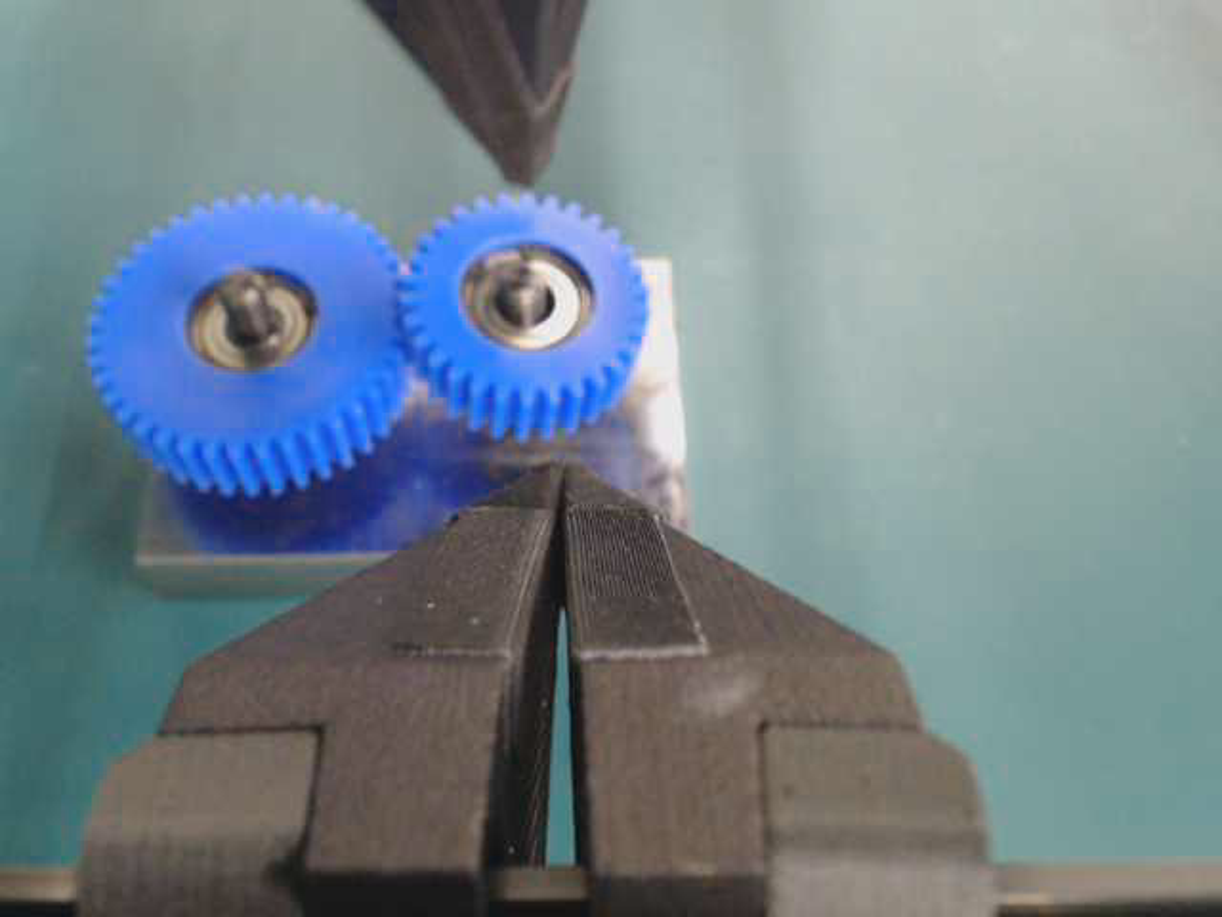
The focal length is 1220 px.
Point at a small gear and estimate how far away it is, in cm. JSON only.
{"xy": [524, 314], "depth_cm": 29.5}
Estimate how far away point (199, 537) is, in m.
0.324
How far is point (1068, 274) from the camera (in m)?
0.396
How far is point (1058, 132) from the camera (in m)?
0.428
